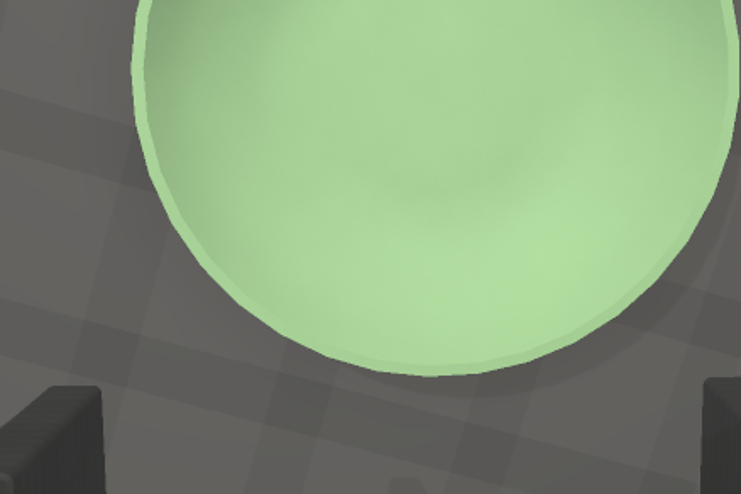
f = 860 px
- I'm teleoperating. How do I nudge the gripper in its own frame to get to the bowl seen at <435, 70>?
- 0.9cm to the right, 5.7cm up and 12.5cm forward
- Does pixel <75, 41> lie on the left-hand or right-hand side of the gripper?
- left
- What's the approach distance from the fingertips to pixel <75, 41>?
- about 12.5cm
- For alignment with pixel <592, 49>, how should the TCP move across and up or down in its own frame?
- 5.4cm to the right and 6.3cm up
- By how much should the gripper move forward to bring its tips level with pixel <592, 49>?
- about 12.4cm
